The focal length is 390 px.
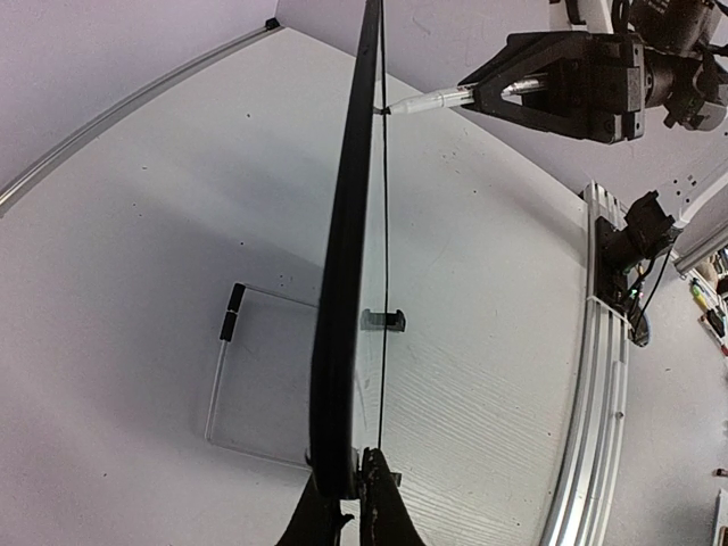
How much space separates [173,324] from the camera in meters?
0.331

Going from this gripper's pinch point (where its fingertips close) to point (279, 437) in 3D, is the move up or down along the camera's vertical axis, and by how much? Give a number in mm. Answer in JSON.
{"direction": "down", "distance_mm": 96}

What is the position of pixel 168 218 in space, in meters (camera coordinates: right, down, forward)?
(-0.202, -0.051, 0.387)

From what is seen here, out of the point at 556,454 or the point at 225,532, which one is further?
the point at 556,454

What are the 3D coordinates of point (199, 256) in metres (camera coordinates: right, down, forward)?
(-0.159, -0.010, 0.376)

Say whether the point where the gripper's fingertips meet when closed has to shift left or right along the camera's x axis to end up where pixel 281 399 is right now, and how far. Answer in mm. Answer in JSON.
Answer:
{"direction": "left", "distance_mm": 65}

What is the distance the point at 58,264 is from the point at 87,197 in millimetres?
91

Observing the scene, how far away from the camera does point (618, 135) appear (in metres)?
0.184

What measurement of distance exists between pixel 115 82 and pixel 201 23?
19.2 centimetres

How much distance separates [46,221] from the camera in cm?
33.7

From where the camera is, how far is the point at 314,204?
1.493ft

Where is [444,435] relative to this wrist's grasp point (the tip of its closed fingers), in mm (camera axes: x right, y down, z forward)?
(88, 115, 257)

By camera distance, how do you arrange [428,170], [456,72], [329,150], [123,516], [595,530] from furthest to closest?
[456,72] > [428,170] > [329,150] > [595,530] > [123,516]

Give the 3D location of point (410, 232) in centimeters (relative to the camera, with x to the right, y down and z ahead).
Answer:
(6.9, -4.1, 47.4)

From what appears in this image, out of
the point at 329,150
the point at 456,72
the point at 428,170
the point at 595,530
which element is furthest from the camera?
the point at 456,72

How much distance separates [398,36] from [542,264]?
48.2 cm

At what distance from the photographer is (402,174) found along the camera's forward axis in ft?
1.728

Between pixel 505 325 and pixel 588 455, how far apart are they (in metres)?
0.198

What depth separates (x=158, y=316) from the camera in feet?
1.085

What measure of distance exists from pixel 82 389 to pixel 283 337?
0.198m

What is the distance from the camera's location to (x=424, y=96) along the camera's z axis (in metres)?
0.180

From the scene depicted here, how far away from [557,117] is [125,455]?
0.399 m

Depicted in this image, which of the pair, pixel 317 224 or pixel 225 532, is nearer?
pixel 225 532

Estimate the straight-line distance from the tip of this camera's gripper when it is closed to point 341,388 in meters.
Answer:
0.055

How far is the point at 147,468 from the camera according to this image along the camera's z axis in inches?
10.21

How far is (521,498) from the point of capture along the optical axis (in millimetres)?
332

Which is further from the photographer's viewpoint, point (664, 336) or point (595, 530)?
point (664, 336)
